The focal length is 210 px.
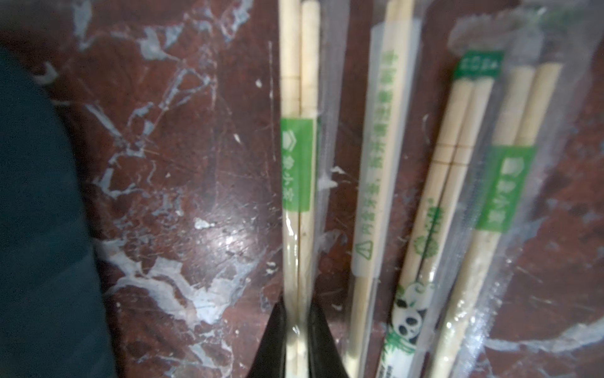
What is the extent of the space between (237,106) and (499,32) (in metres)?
0.082

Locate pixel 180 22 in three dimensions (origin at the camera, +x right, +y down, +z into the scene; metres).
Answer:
(-0.036, -0.049, 0.066)

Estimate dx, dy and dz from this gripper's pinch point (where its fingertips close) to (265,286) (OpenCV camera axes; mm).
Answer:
(-14, -11, -1)

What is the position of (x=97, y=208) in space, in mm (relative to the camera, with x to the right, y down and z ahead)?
(-82, 7, 87)

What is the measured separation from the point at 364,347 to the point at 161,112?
0.390ft

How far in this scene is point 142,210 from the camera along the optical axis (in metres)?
0.087

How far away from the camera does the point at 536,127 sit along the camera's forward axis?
0.214ft

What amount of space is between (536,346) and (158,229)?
17.3cm

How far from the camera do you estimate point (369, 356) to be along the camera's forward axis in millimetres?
103

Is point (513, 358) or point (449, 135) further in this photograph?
point (513, 358)

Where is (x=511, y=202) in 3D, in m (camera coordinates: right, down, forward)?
(0.073, 0.004, 0.071)

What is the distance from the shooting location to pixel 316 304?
3.60 inches

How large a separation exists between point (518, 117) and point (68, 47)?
0.145m

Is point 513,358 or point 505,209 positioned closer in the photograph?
point 505,209

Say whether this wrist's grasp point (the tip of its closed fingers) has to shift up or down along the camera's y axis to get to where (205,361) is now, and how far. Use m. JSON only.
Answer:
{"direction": "down", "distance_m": 0.032}

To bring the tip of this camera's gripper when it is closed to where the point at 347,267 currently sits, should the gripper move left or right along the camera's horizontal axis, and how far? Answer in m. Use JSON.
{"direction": "right", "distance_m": 0.021}

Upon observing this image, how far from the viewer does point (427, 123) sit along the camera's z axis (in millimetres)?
71

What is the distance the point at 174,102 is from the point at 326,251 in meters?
0.076

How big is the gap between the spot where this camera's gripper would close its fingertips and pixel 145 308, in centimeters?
7.3

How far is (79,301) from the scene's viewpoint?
0.082 metres

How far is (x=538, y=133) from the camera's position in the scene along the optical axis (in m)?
0.066

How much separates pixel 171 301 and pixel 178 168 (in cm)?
6.1

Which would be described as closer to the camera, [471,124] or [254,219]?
[471,124]

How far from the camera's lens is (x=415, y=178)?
0.076 m

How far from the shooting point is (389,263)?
87mm
